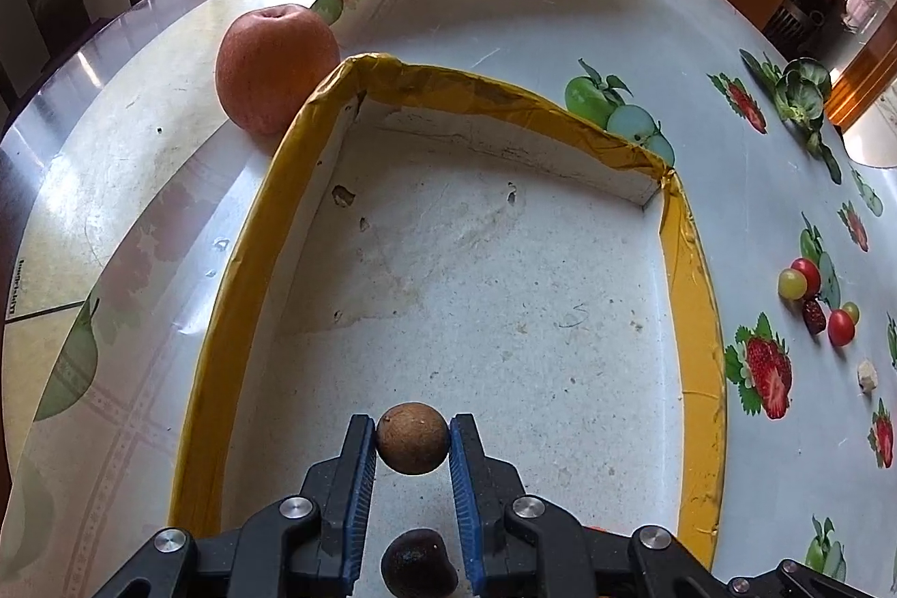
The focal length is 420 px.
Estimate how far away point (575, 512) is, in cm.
15.0
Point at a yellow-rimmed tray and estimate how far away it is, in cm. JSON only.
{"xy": [698, 308], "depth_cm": 16.2}
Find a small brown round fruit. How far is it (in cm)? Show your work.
Position in the image: (413, 438)
Opposite edges: (413, 402), (413, 475)
Size in pixels = 475 - 402 = 73 px
True size ~ 2.0 cm
Distance from the camera = focal length * true size / size in pixels = 420 * 2.0 / 73 = 11.5 cm
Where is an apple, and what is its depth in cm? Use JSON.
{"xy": [275, 69], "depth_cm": 16.5}
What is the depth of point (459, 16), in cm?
24.4
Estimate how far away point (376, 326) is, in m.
0.168
